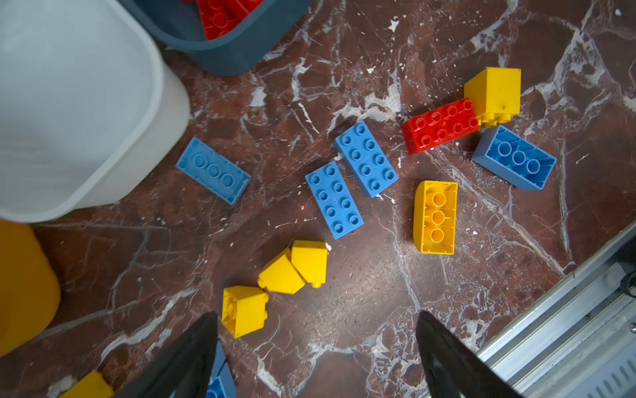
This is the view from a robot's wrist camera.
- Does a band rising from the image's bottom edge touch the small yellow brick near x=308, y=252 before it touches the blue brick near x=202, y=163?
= yes
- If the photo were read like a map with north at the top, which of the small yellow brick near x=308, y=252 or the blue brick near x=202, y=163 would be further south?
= the small yellow brick
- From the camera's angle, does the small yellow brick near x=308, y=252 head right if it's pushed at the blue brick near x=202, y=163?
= no
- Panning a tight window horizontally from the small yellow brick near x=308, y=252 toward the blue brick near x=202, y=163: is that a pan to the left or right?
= left
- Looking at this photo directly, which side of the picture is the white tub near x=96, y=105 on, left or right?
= left
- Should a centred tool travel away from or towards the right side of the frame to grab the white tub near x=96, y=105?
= away from
